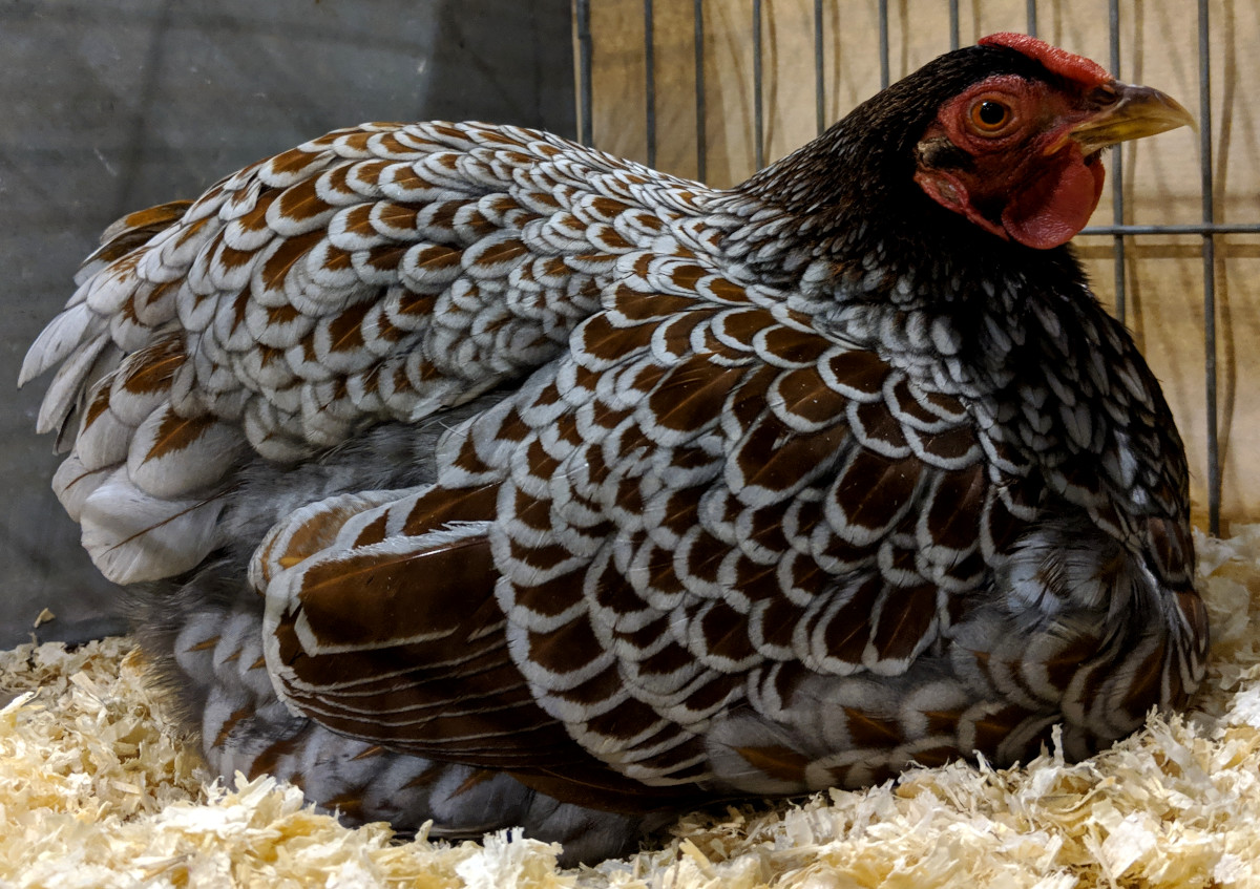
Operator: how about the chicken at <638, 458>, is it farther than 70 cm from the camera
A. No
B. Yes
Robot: A
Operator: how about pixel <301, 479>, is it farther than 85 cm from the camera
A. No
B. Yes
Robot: A
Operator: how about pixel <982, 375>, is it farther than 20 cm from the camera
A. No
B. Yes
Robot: B
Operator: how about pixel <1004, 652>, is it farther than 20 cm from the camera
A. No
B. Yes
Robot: B
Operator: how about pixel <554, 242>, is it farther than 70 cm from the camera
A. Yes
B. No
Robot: B
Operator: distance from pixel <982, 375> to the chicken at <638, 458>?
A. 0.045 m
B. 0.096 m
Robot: B
